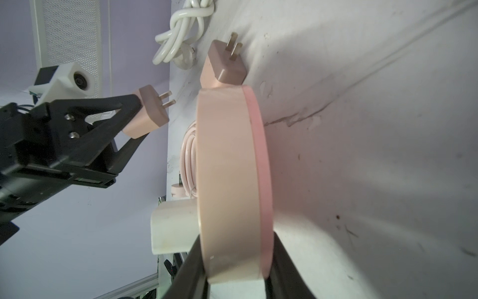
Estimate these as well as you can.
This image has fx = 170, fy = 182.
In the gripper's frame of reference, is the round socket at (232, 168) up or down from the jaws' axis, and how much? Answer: up 4.9cm
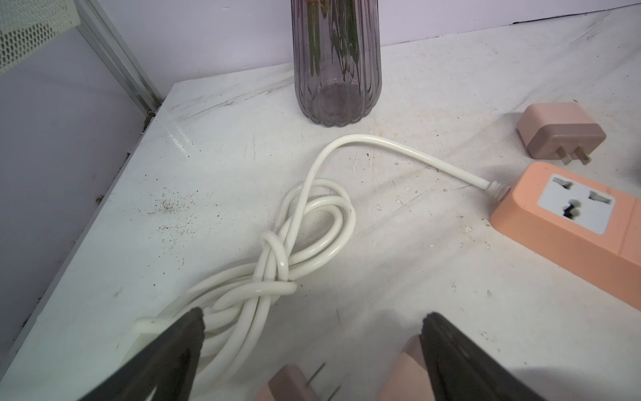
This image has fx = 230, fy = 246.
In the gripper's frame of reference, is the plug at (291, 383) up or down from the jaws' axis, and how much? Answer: down 4.8cm
